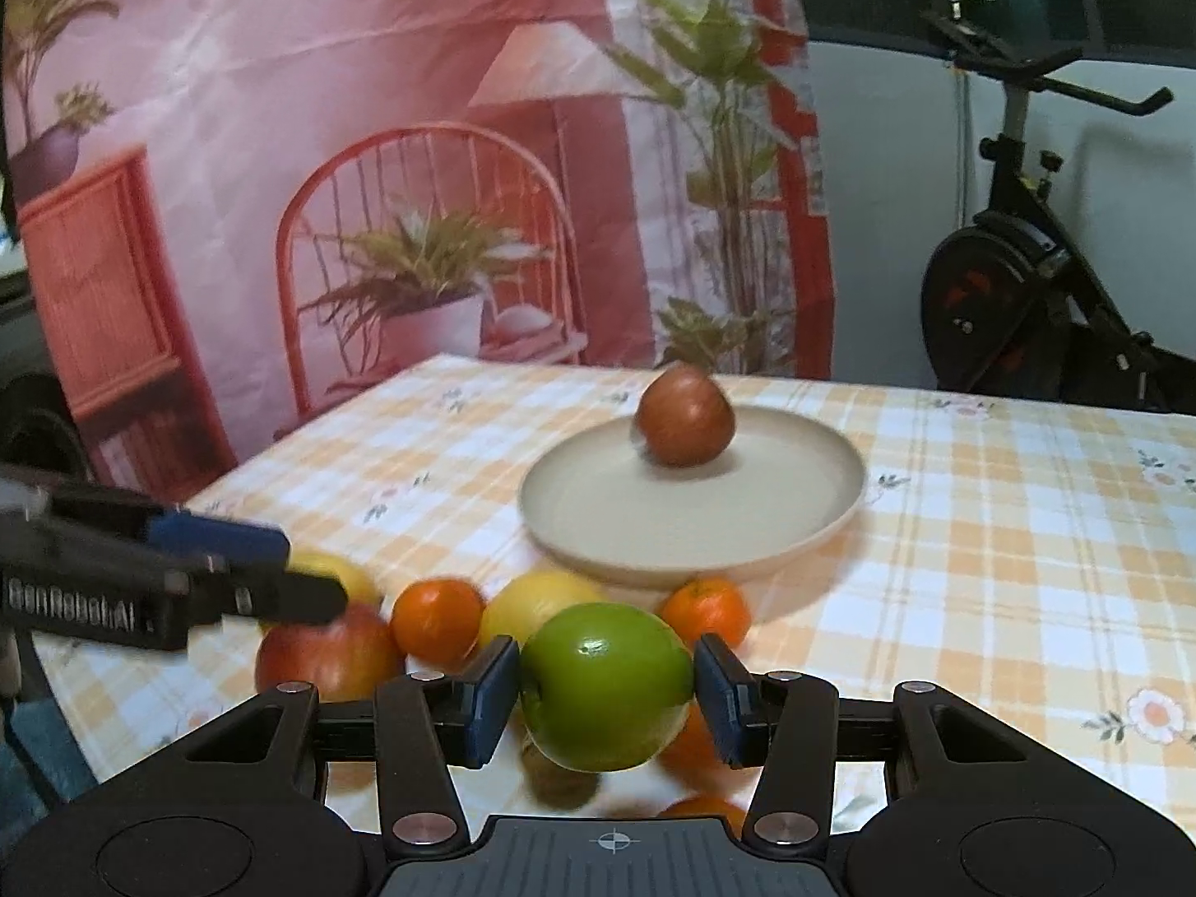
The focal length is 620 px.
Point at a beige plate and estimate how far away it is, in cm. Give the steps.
Location: (628, 521)
Opposite edges: (522, 517), (865, 478)
Apparent size = √((865 - 522)² + (517 - 478)²) = 345 px
Actual size ≈ 18.9 cm
Distance from the camera = focal length × actual size / apparent size = 620 × 18.9 / 345 = 34.0 cm
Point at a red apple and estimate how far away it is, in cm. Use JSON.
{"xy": [349, 655], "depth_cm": 21.1}
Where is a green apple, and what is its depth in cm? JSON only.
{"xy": [604, 674], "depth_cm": 12.6}
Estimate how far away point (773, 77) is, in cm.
82.0
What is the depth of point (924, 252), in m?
1.37
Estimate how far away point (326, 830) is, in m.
0.05
